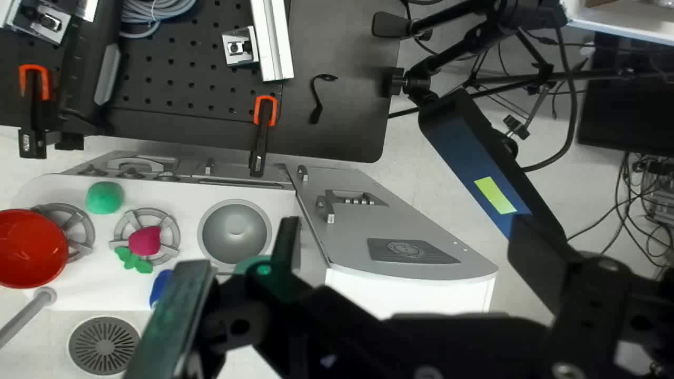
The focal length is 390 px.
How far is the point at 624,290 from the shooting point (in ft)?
0.34

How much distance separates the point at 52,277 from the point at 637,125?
1.86 meters

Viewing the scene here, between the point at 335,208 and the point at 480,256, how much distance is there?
280 millimetres

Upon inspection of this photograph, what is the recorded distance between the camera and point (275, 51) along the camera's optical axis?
60.8 cm

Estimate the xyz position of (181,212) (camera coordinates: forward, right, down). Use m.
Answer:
(0.827, -0.333, 0.048)

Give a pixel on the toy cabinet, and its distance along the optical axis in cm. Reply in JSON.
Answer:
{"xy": [387, 227], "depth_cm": 71.0}

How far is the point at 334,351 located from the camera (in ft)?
0.27

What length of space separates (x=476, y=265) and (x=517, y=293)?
1331 mm

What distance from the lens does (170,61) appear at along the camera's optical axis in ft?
2.02

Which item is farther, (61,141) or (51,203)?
(51,203)

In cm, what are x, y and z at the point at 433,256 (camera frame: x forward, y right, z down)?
(61.5, 15.3, 10.5)

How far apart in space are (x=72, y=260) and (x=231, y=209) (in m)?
0.34

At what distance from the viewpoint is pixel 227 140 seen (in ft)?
2.15

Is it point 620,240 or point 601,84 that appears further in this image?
point 620,240

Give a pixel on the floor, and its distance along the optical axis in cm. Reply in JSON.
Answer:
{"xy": [439, 197], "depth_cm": 152.6}

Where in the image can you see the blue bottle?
(158, 285)

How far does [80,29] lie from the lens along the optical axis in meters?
0.53

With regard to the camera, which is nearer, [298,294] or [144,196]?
[298,294]

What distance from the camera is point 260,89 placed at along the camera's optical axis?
2.114ft

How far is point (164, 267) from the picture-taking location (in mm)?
844
